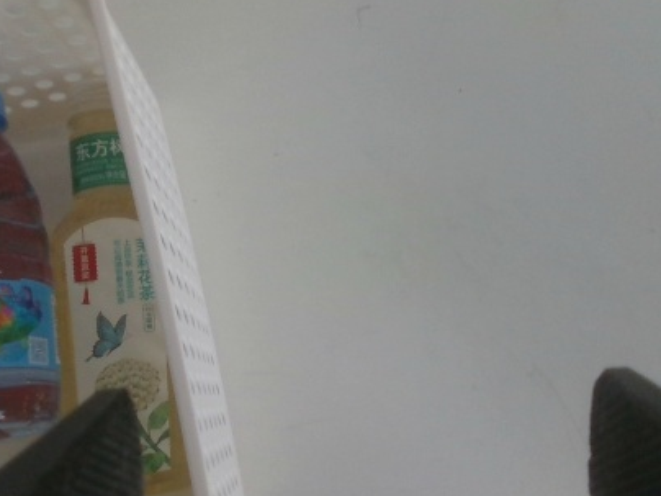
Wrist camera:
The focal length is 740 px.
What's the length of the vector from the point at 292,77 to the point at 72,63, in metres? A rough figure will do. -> ~0.12 metres
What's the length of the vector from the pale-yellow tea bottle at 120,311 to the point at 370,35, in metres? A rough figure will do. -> ~0.21 metres
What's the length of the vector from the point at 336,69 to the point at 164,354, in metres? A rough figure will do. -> ~0.19 metres
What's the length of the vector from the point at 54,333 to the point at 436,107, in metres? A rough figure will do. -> ~0.23 metres
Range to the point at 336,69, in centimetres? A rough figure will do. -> ~42 centimetres
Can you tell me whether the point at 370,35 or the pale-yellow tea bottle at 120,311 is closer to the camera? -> The pale-yellow tea bottle at 120,311
